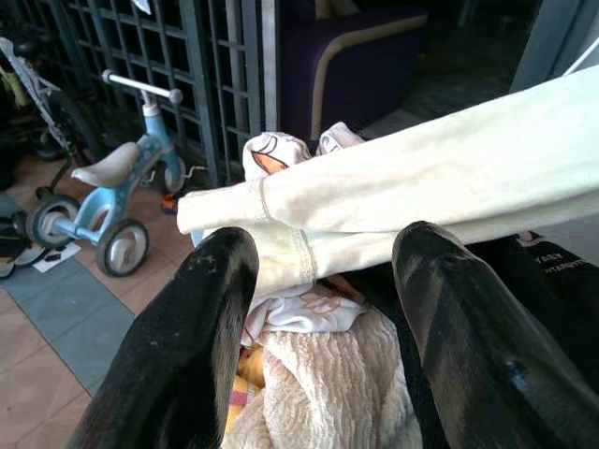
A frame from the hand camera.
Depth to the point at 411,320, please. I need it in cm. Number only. 9.1
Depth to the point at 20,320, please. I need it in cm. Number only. 100.9
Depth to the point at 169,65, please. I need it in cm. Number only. 120.1
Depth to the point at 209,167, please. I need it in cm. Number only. 133.3
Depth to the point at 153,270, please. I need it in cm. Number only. 113.9
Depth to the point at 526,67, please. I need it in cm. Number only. 63.9
